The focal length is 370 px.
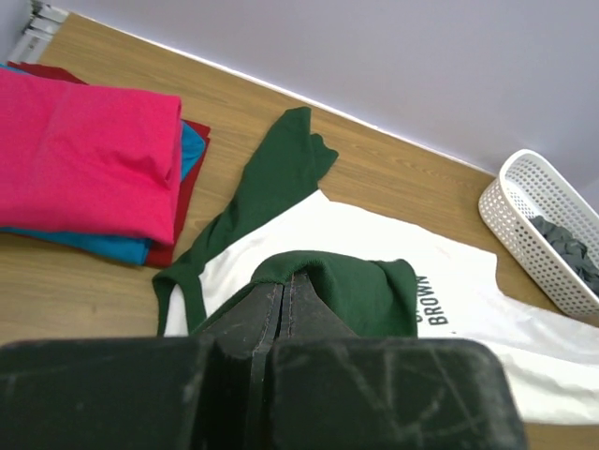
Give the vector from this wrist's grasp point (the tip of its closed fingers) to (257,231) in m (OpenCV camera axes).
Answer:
(-0.056, -0.015, 0.361)

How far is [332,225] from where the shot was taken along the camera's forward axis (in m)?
0.577

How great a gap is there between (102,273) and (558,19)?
73.9cm

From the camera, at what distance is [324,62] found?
2.094 feet

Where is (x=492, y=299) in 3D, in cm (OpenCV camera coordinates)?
(33.0, 12.0, 63.0)

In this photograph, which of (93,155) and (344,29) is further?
(344,29)

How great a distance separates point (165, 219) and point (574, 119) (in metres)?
0.789

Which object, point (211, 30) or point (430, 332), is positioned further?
point (211, 30)

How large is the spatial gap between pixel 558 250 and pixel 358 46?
561mm

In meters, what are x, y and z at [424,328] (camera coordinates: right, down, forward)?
(0.180, 0.145, 0.538)

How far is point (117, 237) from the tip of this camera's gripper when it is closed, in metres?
0.324

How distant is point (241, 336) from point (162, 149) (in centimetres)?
40.1

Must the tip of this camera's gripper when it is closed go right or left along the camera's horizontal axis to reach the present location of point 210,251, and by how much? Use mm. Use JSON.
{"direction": "left", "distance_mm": 109}

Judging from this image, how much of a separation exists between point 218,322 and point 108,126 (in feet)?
1.343

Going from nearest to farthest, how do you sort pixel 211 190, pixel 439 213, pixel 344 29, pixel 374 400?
pixel 374 400 < pixel 211 190 < pixel 344 29 < pixel 439 213

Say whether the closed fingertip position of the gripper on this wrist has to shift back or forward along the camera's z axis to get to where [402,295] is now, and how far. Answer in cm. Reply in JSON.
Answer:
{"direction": "forward", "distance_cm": 7.0}

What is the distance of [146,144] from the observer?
0.423 meters

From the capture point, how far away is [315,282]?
0.446 feet

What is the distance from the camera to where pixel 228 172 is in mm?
547

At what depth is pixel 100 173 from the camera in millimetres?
397

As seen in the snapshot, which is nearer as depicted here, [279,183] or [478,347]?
[478,347]

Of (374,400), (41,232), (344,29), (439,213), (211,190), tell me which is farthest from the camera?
(439,213)

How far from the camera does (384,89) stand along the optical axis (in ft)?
2.232

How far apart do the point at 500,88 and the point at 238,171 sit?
0.505 metres

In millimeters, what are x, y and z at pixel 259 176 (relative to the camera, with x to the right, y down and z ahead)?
(-63, -80, 547)

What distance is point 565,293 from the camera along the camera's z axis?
678mm

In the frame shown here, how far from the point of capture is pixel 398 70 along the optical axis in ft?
2.122
